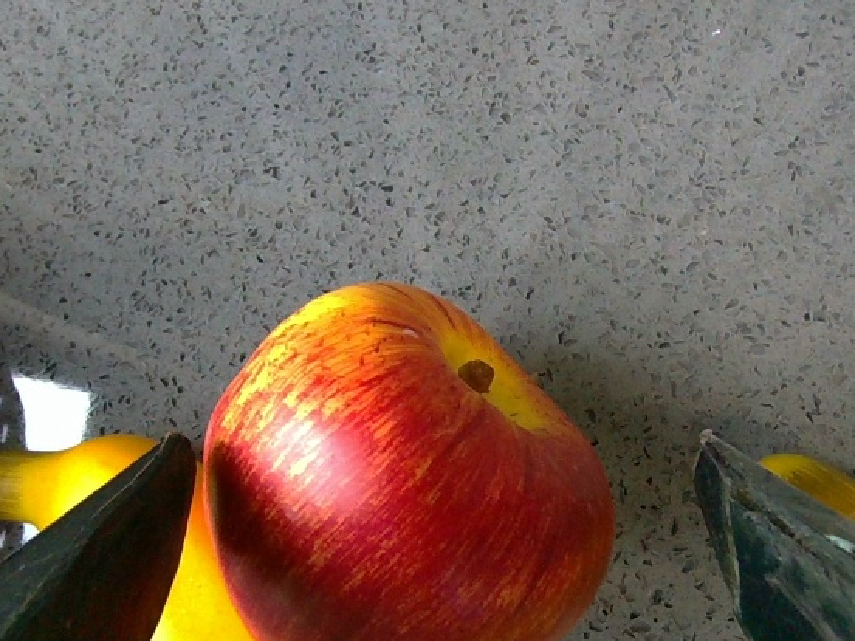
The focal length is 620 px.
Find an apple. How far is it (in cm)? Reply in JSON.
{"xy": [409, 510], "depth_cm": 7.9}
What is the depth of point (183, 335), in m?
0.175
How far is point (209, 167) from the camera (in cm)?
19.0
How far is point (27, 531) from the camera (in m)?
0.165
